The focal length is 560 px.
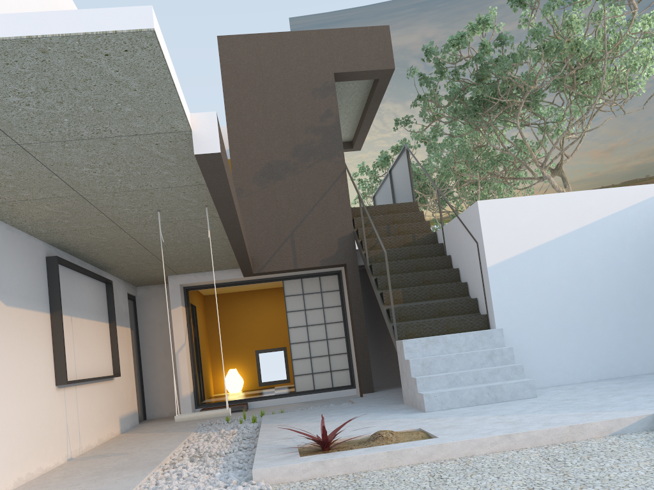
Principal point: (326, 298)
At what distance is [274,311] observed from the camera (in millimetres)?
11876

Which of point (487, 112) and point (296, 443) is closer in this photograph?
point (296, 443)

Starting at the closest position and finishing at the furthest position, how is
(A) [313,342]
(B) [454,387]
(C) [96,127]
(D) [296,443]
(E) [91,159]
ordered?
1. (C) [96,127]
2. (E) [91,159]
3. (D) [296,443]
4. (B) [454,387]
5. (A) [313,342]

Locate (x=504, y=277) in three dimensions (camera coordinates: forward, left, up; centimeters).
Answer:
(656, -206, 24)

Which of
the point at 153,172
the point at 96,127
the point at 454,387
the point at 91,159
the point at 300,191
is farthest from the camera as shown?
the point at 300,191

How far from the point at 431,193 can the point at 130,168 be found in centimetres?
1255

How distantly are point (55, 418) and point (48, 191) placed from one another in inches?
94.4

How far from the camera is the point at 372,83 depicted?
975 cm

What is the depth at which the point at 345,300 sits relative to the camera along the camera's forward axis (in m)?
9.12

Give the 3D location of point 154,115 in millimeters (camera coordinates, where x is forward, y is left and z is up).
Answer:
(3097, 945, 1007)

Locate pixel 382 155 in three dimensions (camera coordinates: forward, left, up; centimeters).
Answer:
(1487, -146, 377)

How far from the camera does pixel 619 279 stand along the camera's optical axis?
263 inches

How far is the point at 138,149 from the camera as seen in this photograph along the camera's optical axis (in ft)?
11.7

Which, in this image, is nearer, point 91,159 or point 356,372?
point 91,159

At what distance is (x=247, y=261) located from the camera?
730cm

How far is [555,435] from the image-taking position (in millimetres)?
3970

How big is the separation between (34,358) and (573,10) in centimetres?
860

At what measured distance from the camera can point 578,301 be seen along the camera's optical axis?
6611mm

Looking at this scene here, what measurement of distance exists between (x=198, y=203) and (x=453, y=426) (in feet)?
9.37

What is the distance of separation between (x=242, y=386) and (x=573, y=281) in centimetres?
694

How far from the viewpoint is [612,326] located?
6.62m

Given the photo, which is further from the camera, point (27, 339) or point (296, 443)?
point (27, 339)

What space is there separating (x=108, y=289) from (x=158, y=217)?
107 inches
